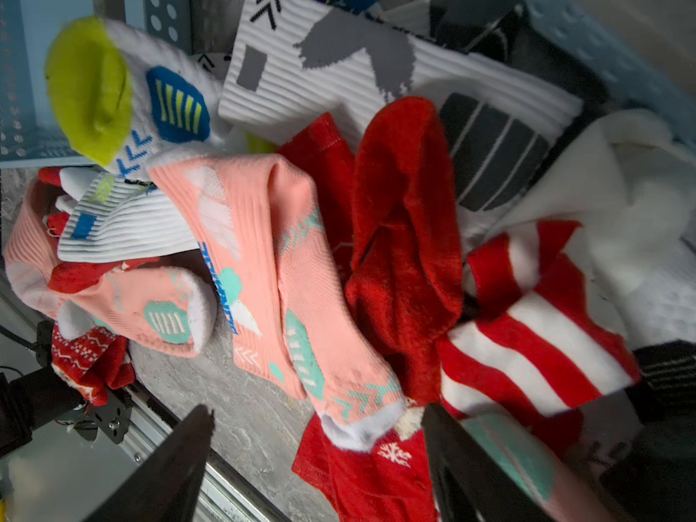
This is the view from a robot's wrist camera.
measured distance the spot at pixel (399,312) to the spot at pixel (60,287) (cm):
28
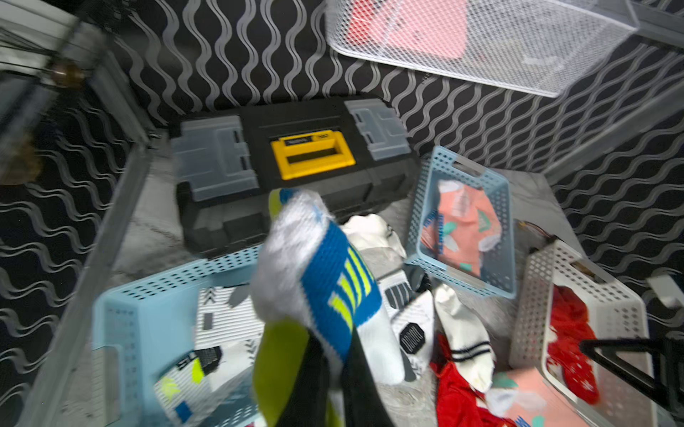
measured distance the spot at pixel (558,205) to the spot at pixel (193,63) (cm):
103
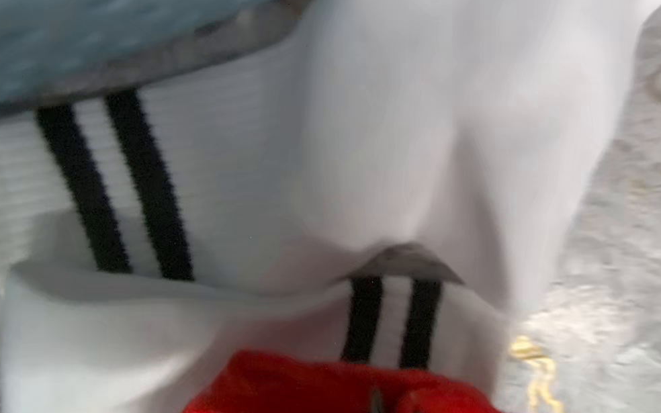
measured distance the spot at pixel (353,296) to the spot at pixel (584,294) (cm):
7
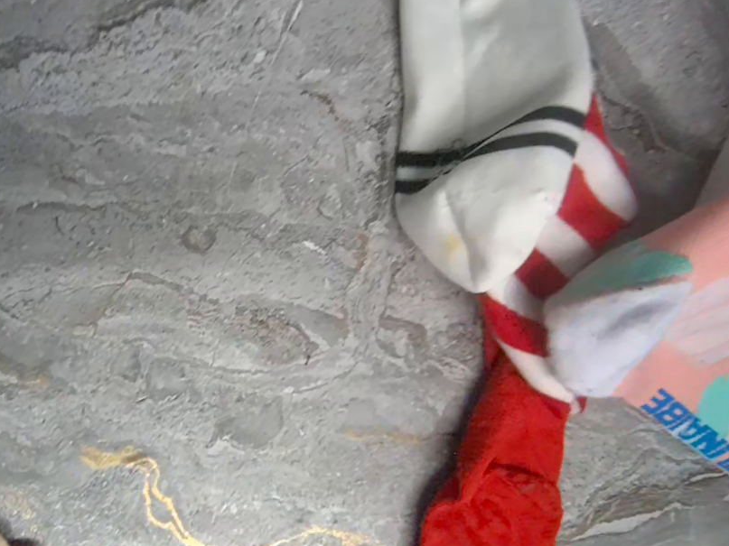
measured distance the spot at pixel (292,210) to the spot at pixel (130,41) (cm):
9
